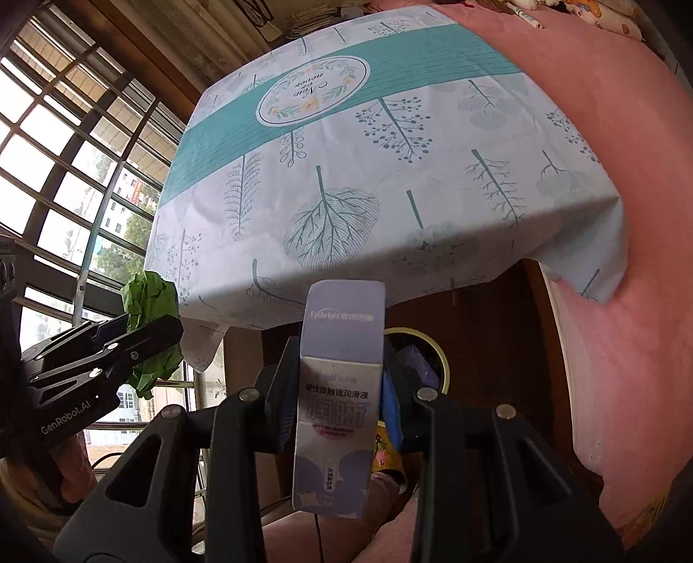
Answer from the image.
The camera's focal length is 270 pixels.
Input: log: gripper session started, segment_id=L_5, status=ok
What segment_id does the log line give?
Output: L_5
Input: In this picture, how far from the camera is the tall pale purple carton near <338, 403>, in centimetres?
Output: The tall pale purple carton near <338, 403> is at a depth of 9.4 centimetres.
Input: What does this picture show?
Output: A black gripper holds a pale purple box upright in front of a cloth-covered table by a barred window, while another gripper at the left holds something crumpled and green.
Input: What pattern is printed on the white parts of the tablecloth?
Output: Teal and grey drawings of trees and plants
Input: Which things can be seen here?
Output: A pale purple box, a crumpled green item, two black grippers, a covered table, a yellow-rimmed bin, pink bedding and a barred window.
